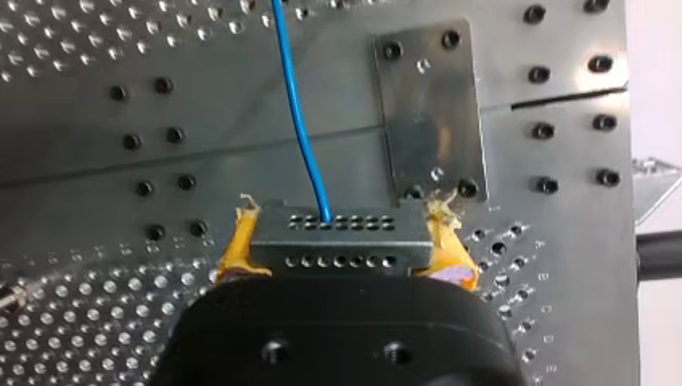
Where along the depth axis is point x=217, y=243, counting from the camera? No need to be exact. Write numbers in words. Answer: Three hundred thirteen millimetres
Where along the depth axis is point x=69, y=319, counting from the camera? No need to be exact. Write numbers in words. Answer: Three hundred forty-nine millimetres
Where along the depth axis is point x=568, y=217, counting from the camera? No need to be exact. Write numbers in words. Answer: Two hundred eighty-seven millimetres
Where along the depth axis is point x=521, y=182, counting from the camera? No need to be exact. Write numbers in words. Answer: Two hundred eighty-seven millimetres
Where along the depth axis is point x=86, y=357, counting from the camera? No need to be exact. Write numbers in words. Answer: Three hundred fifty-five millimetres
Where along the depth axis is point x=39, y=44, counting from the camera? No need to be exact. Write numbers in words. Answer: Three hundred six millimetres
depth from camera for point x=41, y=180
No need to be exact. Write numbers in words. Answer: Three hundred twenty-eight millimetres
